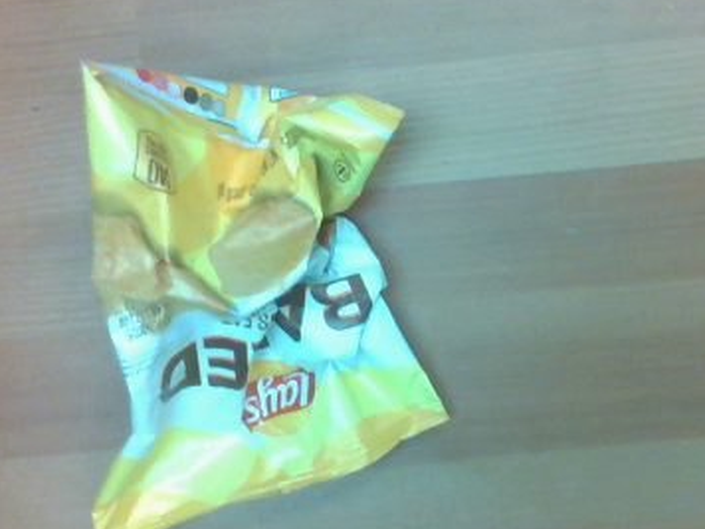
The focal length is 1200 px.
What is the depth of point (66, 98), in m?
0.436
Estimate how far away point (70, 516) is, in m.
0.435
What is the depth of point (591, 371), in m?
0.431
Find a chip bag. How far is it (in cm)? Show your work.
Position in the image: (274, 375)
Edge pixels: (261, 88), (270, 494)
Span in the image = sqrt((270 - 261)^2 + (494 - 88)^2) = 406 px
Real span ≈ 13.6 cm
Depth = focal length * real span / span in the image = 1200 * 13.6 / 406 = 40.2 cm
